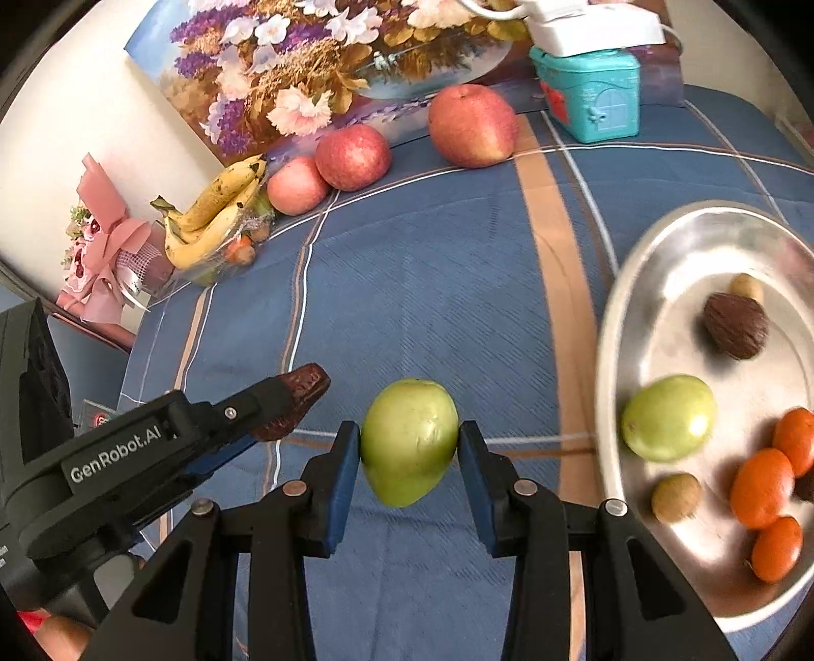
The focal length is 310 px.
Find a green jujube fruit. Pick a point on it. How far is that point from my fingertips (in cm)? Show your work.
Where the fingertips would meet: pixel (408, 435), depth ~ 12.9 cm
Green jujube fruit: pixel (410, 440), depth ~ 10.4 cm
Forward = object depth - fingertip depth = 10.4 - 12.9 = -2.5 cm
Right of the fingertips ~ 0.0 cm
Down from the fingertips ~ -0.5 cm
Total distance = sqrt(forward**2 + right**2 + down**2) = sqrt((-2.5)**2 + 0.0**2 + (-0.5)**2) = 2.5 cm
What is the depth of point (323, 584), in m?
0.153
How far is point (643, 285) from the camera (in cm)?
11.6
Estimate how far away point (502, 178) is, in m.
0.203
